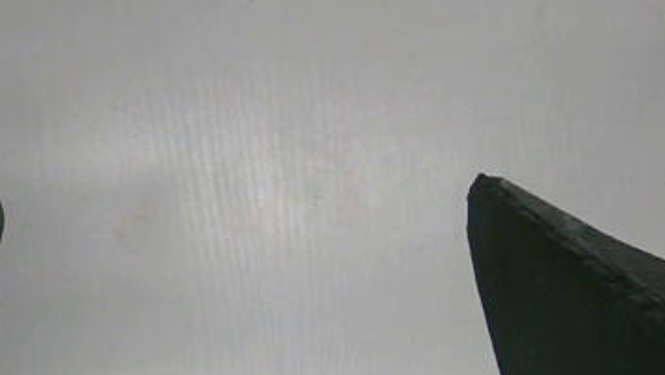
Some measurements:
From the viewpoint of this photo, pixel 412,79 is 377 millimetres away.
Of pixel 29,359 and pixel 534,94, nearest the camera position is pixel 29,359.
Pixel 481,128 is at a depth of 388 millimetres.
